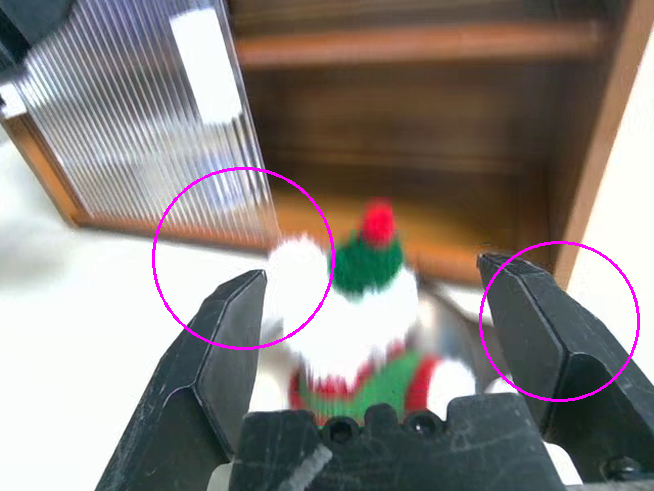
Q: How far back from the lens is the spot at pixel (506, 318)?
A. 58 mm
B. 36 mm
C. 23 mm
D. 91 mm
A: D
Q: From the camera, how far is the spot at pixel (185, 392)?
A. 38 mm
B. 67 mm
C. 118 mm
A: B
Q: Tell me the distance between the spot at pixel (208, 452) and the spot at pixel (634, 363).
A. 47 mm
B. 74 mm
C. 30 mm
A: B
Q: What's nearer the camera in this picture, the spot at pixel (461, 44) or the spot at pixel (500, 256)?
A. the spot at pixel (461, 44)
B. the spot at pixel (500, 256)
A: B
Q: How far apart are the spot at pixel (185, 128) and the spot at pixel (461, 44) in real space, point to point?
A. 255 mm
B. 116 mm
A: A
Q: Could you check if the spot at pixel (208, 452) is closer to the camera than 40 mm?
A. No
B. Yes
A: A
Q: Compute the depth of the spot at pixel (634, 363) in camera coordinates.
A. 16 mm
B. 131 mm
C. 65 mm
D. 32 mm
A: C
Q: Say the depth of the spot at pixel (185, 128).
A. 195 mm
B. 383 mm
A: B
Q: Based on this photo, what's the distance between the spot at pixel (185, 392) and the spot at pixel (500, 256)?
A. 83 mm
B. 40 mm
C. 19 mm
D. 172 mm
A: A
